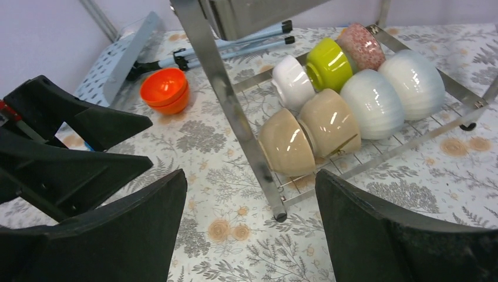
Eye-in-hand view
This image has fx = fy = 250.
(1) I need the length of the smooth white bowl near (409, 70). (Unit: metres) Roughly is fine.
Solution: About 0.11 metres.
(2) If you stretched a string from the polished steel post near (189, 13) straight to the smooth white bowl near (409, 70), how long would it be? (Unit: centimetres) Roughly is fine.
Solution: About 34 centimetres.
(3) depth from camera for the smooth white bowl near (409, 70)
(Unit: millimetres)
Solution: About 375 millimetres.
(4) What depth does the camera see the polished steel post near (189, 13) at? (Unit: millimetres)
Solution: About 194 millimetres.
